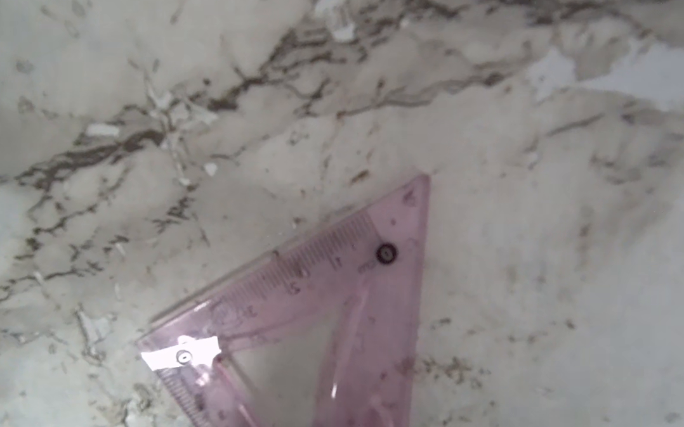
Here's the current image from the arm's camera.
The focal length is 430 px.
(1) Please report the distance between the lens and the spot at pixel 20,140.
Solution: Relative to the camera, the spot at pixel 20,140 sits at a depth of 7.9 cm.
(2) Can you tell how far the spot at pixel 177,377 is from the camera?
Solution: The range from the camera to the spot at pixel 177,377 is 9.0 cm.
(3) Find the depth of the spot at pixel 48,256.
Solution: The z-distance from the camera to the spot at pixel 48,256 is 8.4 cm.
(4) So how far away from us is the spot at pixel 580,329 in this picture?
Solution: The range from the camera to the spot at pixel 580,329 is 9.0 cm.
(5) Could you check if the spot at pixel 663,67 is closer to the camera than 4 cm? Reply YES or NO.
Solution: NO.
(6) What depth would a depth sensor at the camera report for the spot at pixel 341,68?
Solution: From the viewpoint of this photo, the spot at pixel 341,68 is 7.8 cm away.
(7) Work out how far the spot at pixel 11,189 is from the camera's viewpoint.
Solution: The depth of the spot at pixel 11,189 is 8.1 cm.
